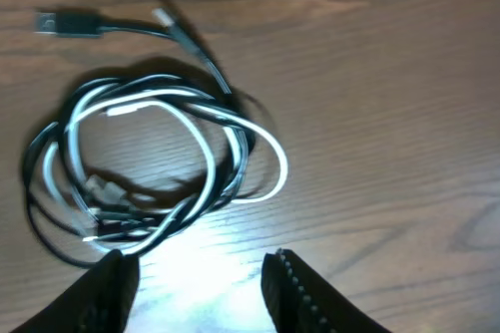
[request] What's the distance between the gripper's fingertips and the black USB plug near x=63, y=23?
[reply] 17.9 cm
